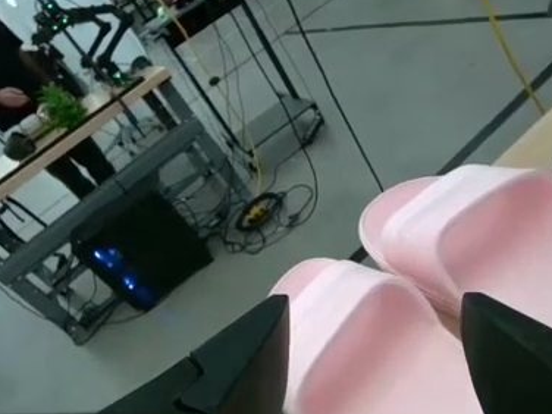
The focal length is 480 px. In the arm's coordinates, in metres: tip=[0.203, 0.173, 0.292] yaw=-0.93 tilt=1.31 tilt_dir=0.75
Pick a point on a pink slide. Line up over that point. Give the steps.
Pink slide: pixel (479, 229)
Where the gripper would land: below the picture
Error right in the picture ≈ 0.036 m
Error up in the picture ≈ 0.134 m
Picture right, in the arm's axes = (cos(yaw), sin(yaw)) = (cos(-0.93), sin(-0.93)) = (0.598, -0.802)
Picture up, in the arm's axes = (-sin(yaw), cos(yaw)) = (0.802, 0.598)
Move = error right * picture right + error up * picture up = 0.036 * (0.598, -0.802) + 0.134 * (0.802, 0.598) = (0.129, 0.051) m
Goal = tip + move = (0.203, 0.173) + (0.129, 0.051) = (0.332, 0.224) m
Length of the move = sqrt(0.129^2 + 0.051^2) = 0.139 m
Lined up to begin with (within 0.02 m)? 0.139 >= 0.02, so no
